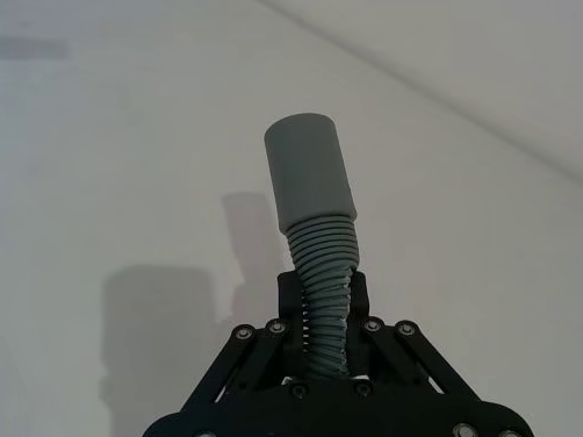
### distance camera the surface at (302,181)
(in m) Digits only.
0.173

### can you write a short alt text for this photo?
a black gripper holds a grey corrugated hose with a smooth end against a pale background.

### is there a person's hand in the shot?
no, there isn't

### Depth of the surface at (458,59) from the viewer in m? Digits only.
0.544

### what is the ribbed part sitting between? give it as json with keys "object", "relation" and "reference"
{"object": "ribbed grey hose", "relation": "between", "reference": "black gripper jaws"}

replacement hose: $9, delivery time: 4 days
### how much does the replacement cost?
$9

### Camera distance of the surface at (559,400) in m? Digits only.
0.283

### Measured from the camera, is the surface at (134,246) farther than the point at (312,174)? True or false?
True.

